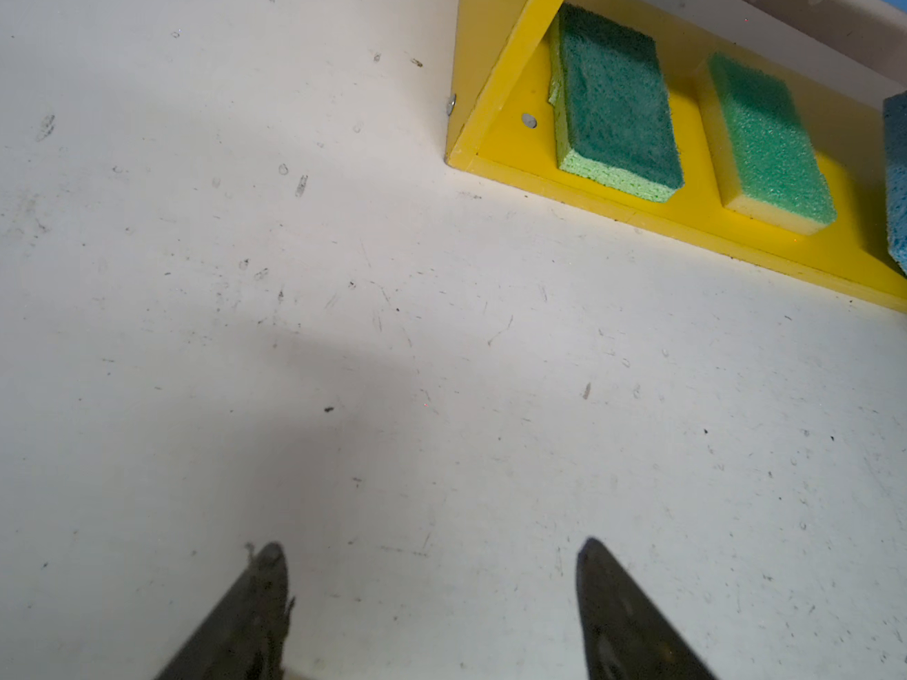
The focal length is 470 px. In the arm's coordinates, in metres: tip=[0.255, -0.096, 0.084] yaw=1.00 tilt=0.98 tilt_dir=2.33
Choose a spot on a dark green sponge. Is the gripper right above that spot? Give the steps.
Dark green sponge: at (615, 100)
Going straight down, the gripper lands at: (355, 554)
Offset right in the picture ≈ 0.123 m
Offset up in the picture ≈ 0.212 m
Picture right, in the arm's axes = (cos(yaw), sin(yaw)) = (cos(1.00), sin(1.00)) = (0.540, 0.841)
Picture up, in the arm's axes = (-sin(yaw), cos(yaw)) = (-0.841, 0.540)
Move = offset right · picture right + offset up · picture up = 0.123 · (0.540, 0.841) + 0.212 · (-0.841, 0.540) = (-0.112, 0.218) m
Goal = tip + move = (0.255, -0.096) + (-0.112, 0.218) = (0.143, 0.122) m
Distance to move = √((-0.112)² + 0.218²) = 0.245 m
Lined up (within 0.02 m)? 0.245 ≥ 0.02, so no
